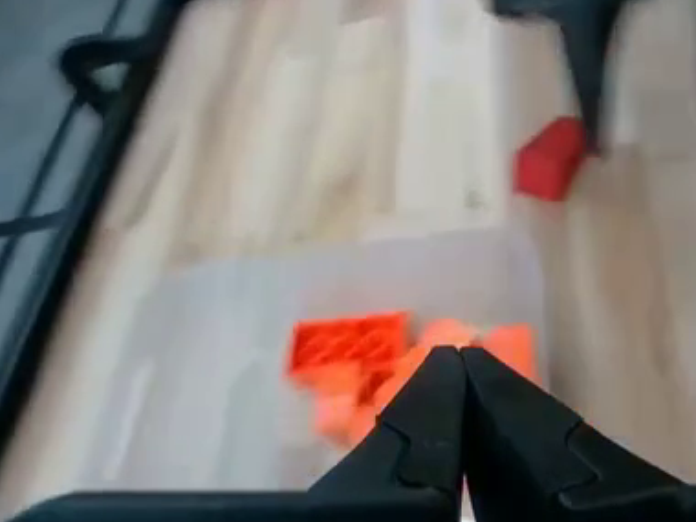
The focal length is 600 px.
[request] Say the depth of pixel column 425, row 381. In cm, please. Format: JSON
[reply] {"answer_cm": 8.8}
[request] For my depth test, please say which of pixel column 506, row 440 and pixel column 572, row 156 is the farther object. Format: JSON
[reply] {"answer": "pixel column 572, row 156"}
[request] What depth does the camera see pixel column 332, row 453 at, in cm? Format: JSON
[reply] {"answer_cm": 30.8}
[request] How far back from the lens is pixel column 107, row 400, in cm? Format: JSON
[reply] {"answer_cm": 38.5}
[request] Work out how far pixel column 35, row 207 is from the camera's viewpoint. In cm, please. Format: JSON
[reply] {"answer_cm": 217.4}
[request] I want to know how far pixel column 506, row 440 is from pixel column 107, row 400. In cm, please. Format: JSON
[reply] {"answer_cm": 36.4}
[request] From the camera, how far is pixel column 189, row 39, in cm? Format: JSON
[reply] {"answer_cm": 59.9}
